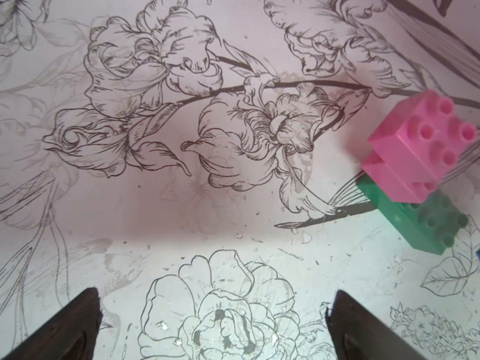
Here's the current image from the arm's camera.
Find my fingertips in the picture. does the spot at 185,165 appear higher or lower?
higher
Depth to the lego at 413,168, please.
120 millimeters
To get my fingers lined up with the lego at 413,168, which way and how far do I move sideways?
right 101 millimeters
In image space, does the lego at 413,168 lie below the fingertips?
no
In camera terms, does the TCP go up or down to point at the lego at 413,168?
up
